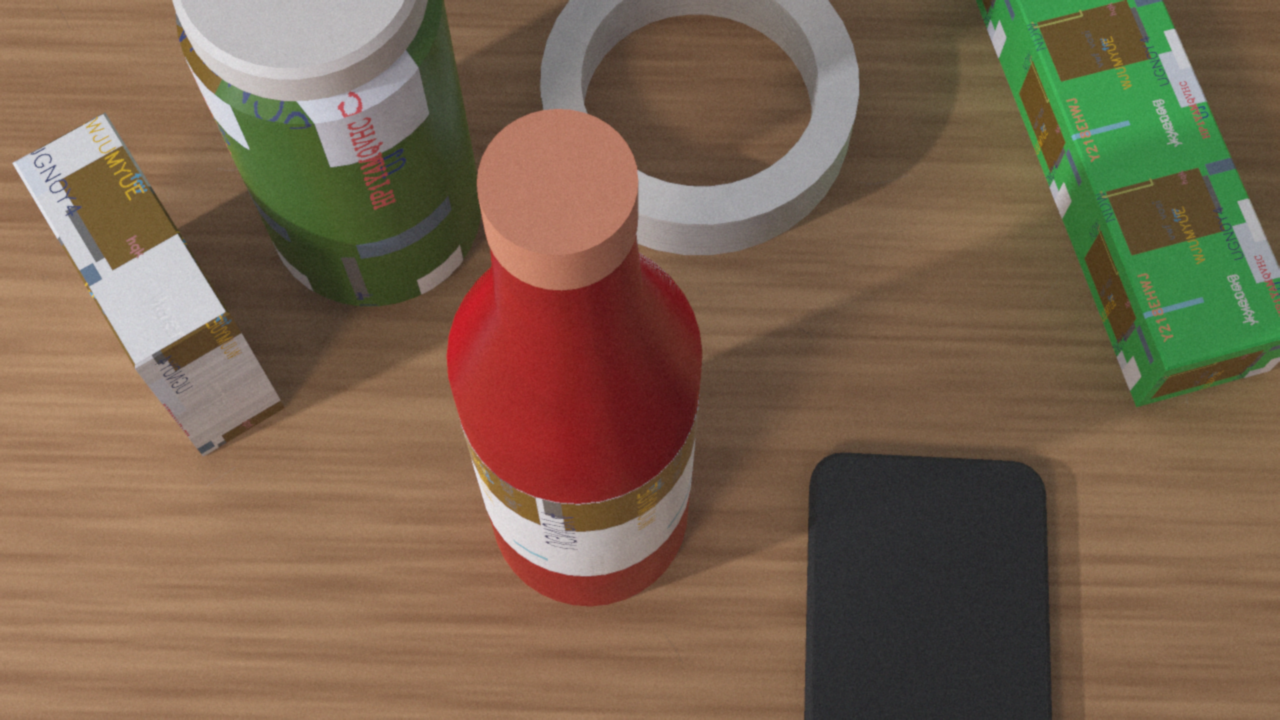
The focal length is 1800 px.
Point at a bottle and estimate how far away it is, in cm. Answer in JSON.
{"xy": [575, 367], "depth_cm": 38.2}
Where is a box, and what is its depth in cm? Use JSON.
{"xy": [148, 284], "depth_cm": 48.9}
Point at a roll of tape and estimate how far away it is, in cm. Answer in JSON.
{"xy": [754, 196], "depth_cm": 56.2}
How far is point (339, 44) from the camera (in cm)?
43.8
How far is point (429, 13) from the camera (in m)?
0.46
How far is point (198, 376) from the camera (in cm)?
50.8
